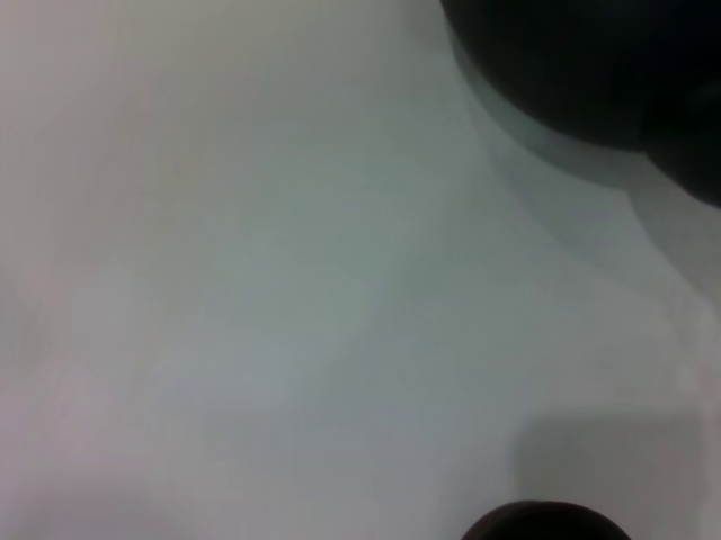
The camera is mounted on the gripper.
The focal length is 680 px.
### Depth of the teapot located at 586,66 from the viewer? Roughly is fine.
165 millimetres

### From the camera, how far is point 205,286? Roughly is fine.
191 millimetres

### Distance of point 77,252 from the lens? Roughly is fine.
190 millimetres

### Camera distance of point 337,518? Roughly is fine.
182 millimetres

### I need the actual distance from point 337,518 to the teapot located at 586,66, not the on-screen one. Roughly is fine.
131 millimetres

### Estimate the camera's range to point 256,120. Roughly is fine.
203 millimetres

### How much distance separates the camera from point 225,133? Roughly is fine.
201 millimetres

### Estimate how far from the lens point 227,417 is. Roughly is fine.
185 millimetres

